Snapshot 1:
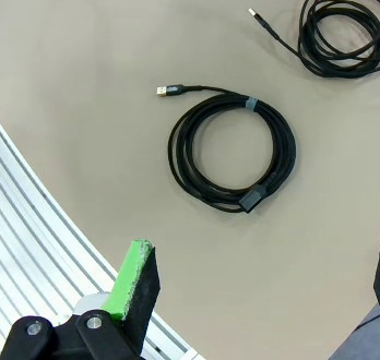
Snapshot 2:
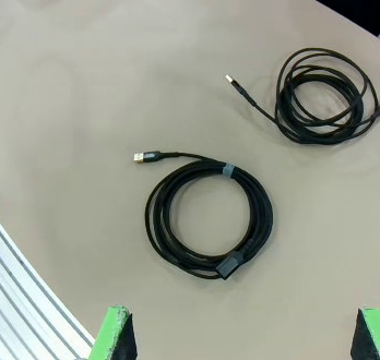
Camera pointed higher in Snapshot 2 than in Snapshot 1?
yes
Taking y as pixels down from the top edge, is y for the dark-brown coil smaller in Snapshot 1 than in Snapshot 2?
yes
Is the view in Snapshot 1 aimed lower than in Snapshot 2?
yes
